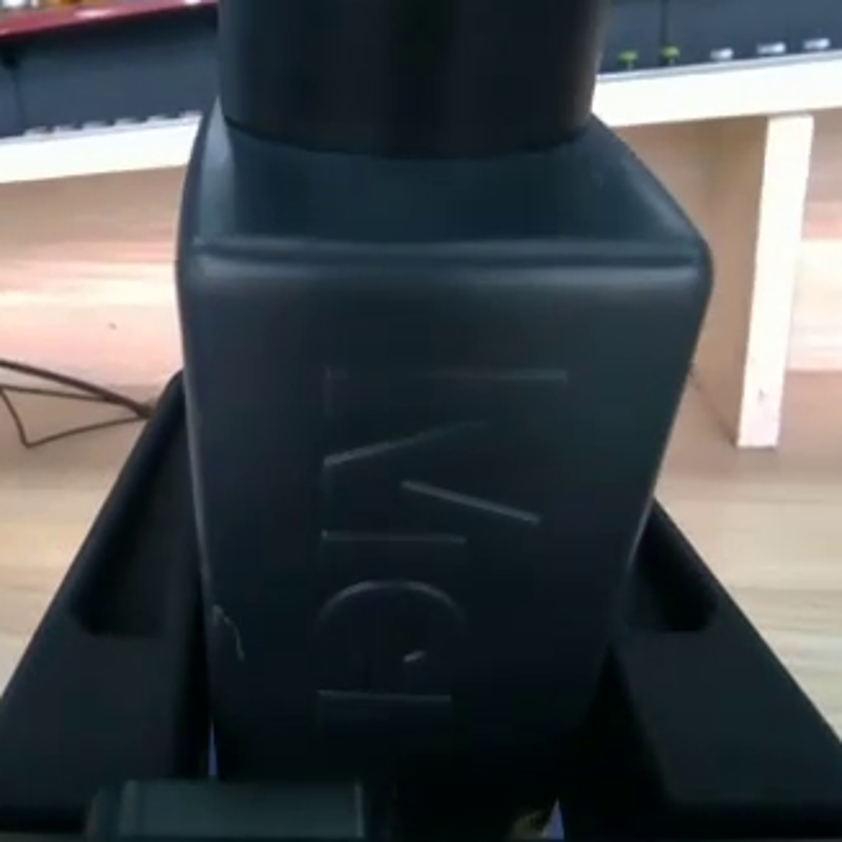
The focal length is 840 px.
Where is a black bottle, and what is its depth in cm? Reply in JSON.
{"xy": [446, 276], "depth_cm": 5.4}
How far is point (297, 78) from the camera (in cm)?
6.1
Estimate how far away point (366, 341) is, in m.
0.056
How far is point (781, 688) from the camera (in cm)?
7.4
